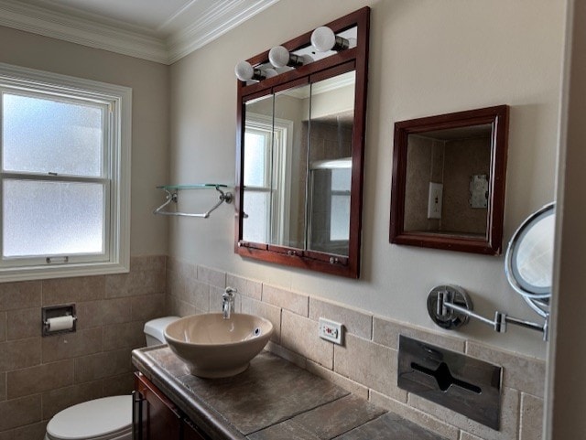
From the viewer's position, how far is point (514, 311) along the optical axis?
1.07 m

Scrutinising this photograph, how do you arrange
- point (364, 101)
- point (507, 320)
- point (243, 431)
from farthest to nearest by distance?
point (364, 101) > point (243, 431) > point (507, 320)

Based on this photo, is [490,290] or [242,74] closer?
[490,290]

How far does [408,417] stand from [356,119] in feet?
3.34

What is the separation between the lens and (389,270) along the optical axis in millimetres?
1387

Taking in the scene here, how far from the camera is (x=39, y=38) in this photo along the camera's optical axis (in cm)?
228

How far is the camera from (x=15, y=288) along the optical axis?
89.3 inches

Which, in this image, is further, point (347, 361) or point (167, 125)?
point (167, 125)

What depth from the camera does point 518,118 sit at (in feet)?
3.50

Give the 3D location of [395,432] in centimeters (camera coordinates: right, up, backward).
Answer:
(31, -64, -124)

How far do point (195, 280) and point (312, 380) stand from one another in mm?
1120

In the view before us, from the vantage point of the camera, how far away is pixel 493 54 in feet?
3.67

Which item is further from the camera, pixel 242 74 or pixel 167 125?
pixel 167 125

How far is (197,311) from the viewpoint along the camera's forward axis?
241 centimetres

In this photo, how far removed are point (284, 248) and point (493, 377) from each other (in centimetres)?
95

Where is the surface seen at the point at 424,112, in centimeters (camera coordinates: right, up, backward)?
(41, 34, -129)

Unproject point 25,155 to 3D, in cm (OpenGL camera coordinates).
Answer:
(-153, 37, -234)

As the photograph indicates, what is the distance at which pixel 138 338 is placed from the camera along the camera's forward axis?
2.68m

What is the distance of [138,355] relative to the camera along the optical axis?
5.77 ft

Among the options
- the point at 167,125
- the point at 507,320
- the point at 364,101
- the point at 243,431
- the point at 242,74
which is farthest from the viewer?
the point at 167,125

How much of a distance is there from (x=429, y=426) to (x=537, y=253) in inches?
25.7

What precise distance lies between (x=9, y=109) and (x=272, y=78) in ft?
5.03

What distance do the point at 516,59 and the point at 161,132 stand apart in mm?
2229
